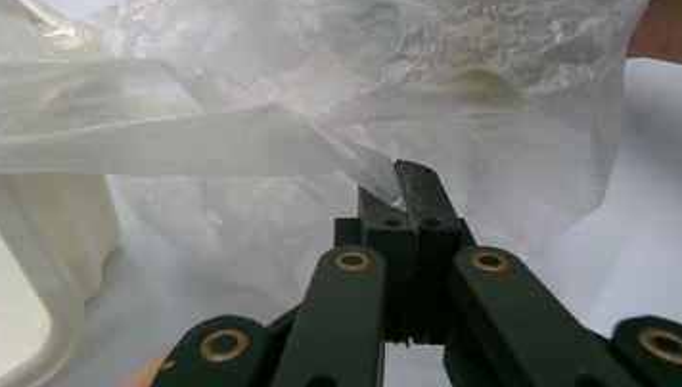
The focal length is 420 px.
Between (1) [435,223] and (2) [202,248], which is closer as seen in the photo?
(1) [435,223]

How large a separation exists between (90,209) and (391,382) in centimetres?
11.0

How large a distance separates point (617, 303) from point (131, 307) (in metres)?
0.174

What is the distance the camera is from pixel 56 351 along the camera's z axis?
10.7cm

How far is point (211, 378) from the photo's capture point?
0.053m

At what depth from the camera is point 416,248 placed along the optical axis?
8.2 cm

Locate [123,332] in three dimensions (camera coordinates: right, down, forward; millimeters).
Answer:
(-69, 44, 134)

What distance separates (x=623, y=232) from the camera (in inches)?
6.96

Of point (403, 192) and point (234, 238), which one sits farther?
point (234, 238)

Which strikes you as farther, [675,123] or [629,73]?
[629,73]

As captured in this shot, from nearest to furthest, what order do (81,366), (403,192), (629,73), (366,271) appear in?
(366,271)
(403,192)
(81,366)
(629,73)

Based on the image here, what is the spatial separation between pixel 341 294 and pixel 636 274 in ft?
0.499

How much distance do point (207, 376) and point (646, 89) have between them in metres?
0.321

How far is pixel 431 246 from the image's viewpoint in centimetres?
8.1

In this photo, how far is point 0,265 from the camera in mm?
143

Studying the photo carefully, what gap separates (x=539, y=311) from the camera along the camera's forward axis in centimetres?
6.1

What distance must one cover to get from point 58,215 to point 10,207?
0.040 m

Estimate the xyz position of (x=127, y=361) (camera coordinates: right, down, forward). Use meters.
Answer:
(-0.064, 0.050, 0.126)

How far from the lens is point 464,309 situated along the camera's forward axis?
70 mm

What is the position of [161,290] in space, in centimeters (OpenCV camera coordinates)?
(-6.2, 3.3, 14.6)

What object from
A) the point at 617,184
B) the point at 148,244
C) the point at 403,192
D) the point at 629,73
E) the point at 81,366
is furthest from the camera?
the point at 629,73

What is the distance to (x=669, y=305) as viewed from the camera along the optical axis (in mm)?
152
